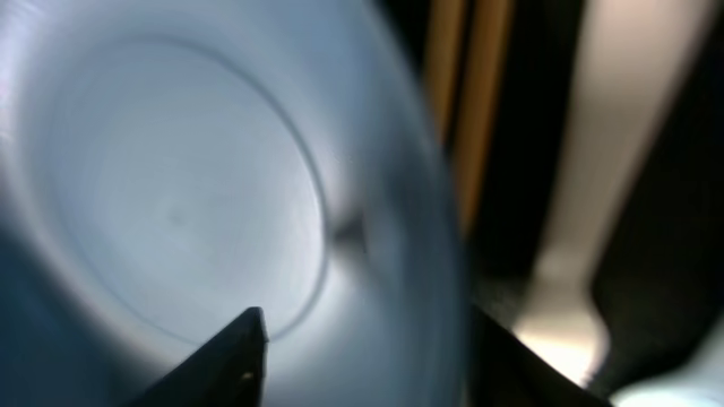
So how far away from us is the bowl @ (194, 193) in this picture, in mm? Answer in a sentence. The estimated depth of the bowl @ (194, 193) from the camera is 125 mm.
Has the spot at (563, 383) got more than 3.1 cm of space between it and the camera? Yes.
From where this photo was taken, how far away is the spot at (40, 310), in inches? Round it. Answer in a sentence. The distance between the lens and the spot at (40, 310) is 7 in.
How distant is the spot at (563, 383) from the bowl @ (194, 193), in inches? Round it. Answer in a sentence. Going straight from the bowl @ (194, 193) to the spot at (563, 383) covers 5 in.
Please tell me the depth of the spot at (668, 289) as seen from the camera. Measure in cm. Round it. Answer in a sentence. The range from the camera to the spot at (668, 289) is 9 cm.
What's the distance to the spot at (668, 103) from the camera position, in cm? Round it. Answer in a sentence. From where the picture was taken, the spot at (668, 103) is about 8 cm away.
